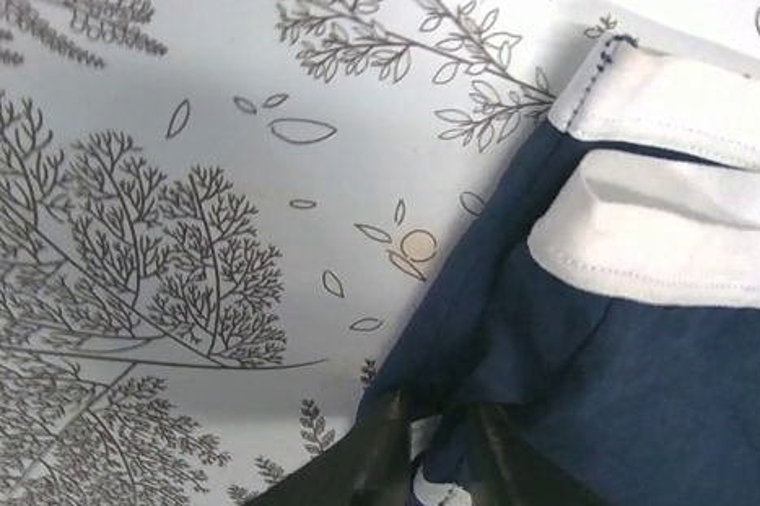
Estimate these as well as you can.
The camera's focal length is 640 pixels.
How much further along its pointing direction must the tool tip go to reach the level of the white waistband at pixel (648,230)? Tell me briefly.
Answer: Around 0.8cm forward.
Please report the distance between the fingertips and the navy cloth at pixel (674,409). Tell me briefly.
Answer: About 5.8cm from the navy cloth at pixel (674,409).
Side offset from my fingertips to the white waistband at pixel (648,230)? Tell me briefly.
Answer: Approximately 3.9cm right.
